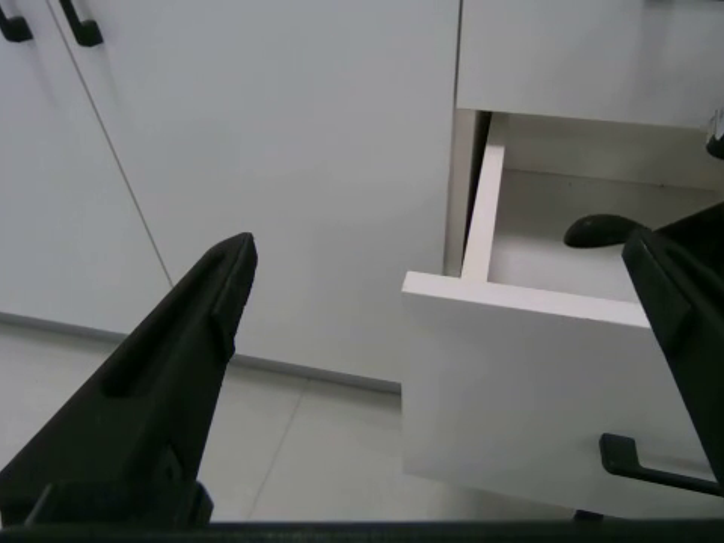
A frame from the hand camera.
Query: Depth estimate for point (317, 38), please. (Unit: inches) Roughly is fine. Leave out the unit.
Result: 17
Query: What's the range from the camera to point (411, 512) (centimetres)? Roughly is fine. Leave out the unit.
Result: 69
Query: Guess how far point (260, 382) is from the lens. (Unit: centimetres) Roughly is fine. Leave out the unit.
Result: 84
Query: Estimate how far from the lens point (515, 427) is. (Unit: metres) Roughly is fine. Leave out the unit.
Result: 0.34
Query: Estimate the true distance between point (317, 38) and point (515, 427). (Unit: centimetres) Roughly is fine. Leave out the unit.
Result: 36
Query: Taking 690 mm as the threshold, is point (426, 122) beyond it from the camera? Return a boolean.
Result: False
